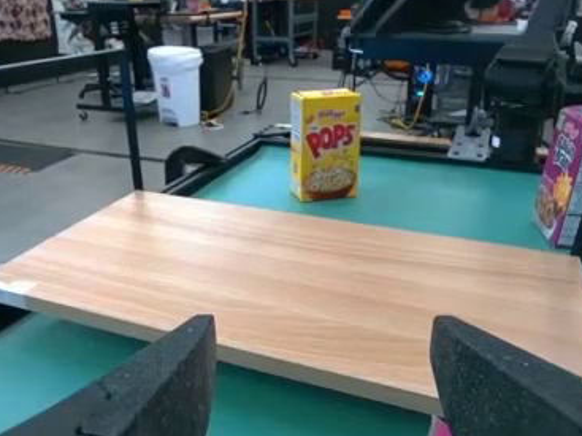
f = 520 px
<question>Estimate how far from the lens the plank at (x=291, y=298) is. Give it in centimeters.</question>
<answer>34.0 cm</answer>
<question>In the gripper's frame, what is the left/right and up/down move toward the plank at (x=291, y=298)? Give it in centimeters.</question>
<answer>left: 0.3 cm / down: 9.2 cm</answer>
